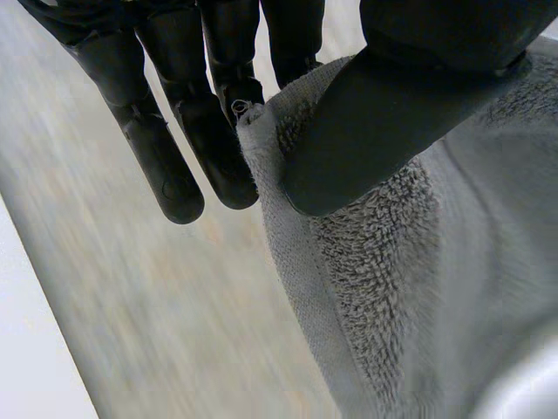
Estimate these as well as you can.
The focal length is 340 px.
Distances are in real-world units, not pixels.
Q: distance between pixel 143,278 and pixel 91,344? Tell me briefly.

The Euclidean distance from pixel 143,278 to pixel 91,344 measures 4.8 inches.

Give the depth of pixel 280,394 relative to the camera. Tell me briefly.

The camera's distance to pixel 280,394 comes out to 20.0 inches.

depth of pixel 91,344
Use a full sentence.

From the viewpoint of this photo, pixel 91,344 is 20.2 inches away.

